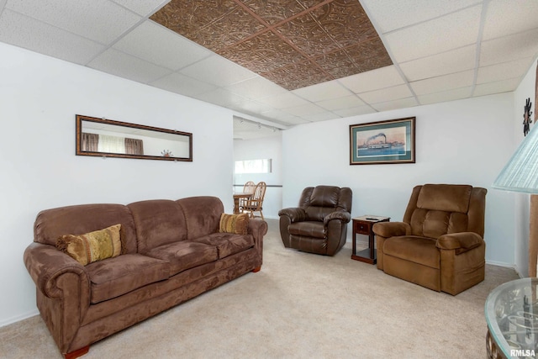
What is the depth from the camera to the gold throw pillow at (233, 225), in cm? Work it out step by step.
Opposite edges: (219, 223), (248, 223)
True span across the view ≈ 37.6 cm
Span in the image = 248 − 219 = 29 px
Focal length ≈ 250 px
Depth = focal length × true span / span in the image = 250 × 37.6 / 29 = 324.1 cm
